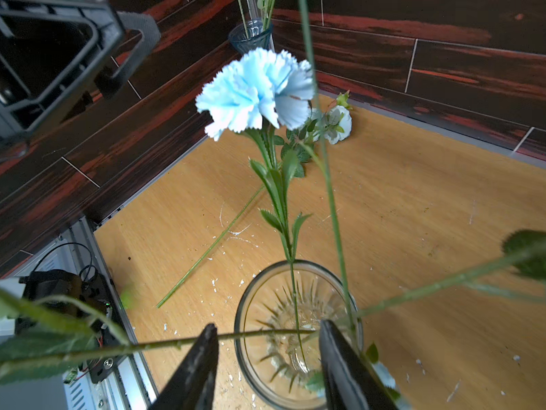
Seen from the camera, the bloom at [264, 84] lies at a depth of 135 mm.
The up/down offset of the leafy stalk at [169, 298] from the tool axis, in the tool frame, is 268 mm down.
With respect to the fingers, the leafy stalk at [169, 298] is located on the left.
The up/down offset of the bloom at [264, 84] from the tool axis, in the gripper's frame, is 86 mm up.
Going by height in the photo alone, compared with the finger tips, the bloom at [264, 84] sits higher.
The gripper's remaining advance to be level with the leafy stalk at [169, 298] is 260 mm.
